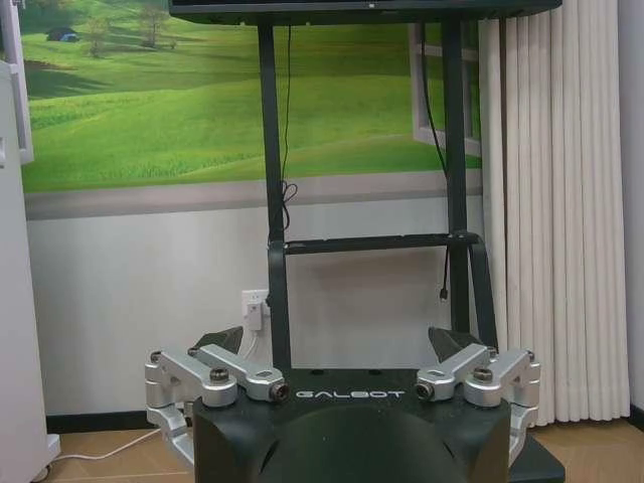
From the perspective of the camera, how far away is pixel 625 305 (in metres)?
1.105

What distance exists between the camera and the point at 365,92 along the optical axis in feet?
3.925

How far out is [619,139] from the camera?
42.26 inches

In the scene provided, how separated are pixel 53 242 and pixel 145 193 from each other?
325mm

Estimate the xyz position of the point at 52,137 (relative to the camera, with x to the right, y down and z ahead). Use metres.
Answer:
(-0.806, -0.324, 1.184)

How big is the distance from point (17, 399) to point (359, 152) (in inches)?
43.03

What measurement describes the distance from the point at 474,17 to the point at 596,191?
577 mm

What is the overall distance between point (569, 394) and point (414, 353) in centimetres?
43.9

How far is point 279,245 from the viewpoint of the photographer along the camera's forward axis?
1.023 metres

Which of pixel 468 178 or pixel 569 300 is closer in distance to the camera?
pixel 569 300

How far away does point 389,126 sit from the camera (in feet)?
3.957

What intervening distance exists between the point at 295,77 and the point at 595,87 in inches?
32.88

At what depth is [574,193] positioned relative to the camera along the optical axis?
1080 millimetres

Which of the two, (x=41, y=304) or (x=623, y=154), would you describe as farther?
(x=41, y=304)

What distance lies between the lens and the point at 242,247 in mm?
1224

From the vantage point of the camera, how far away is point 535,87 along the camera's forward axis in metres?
1.064

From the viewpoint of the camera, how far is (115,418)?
124.6cm

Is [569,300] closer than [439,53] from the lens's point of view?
Yes

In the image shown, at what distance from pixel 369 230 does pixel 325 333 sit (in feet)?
1.158

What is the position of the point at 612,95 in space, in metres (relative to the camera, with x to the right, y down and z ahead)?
(0.803, -0.406, 1.064)

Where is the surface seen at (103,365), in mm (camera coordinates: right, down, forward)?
(-685, 389, 1244)
